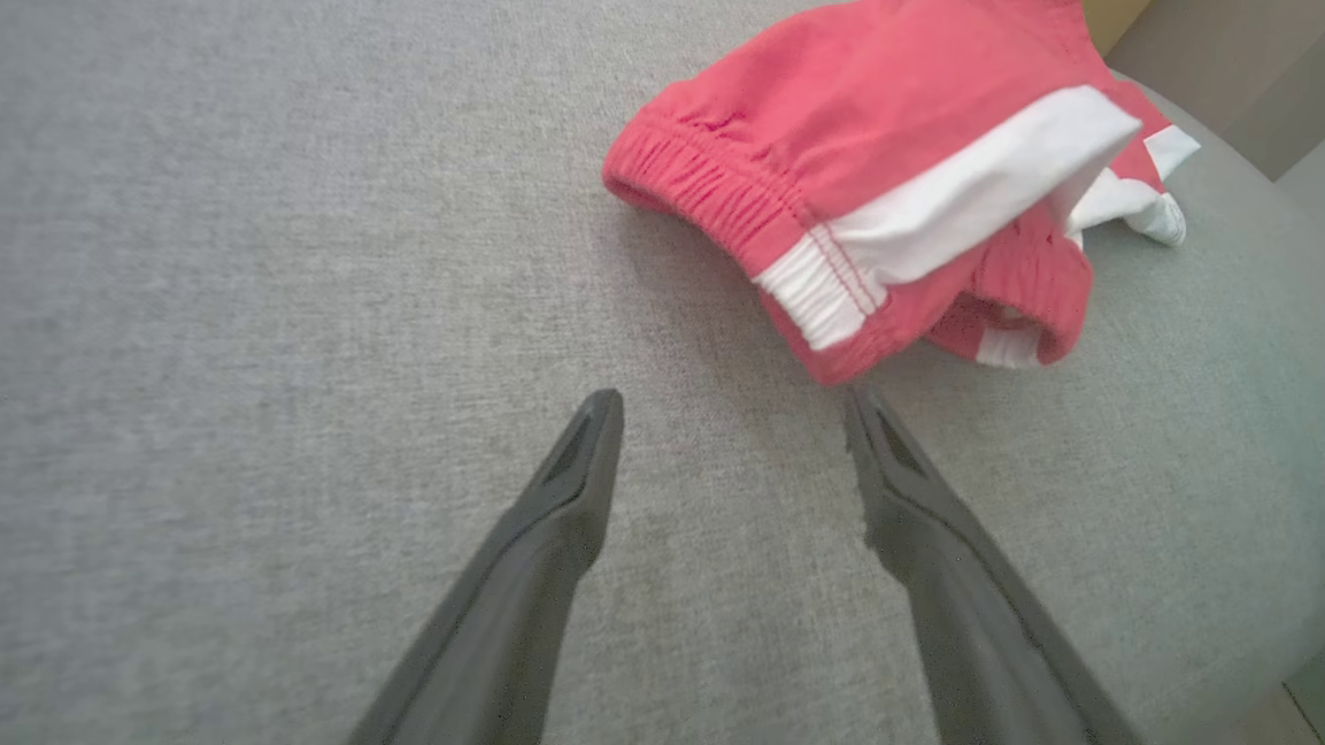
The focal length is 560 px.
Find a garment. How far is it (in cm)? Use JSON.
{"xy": [904, 124], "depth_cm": 11.3}
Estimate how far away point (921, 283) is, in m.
0.116
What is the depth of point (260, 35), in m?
0.149
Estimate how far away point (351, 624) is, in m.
0.092
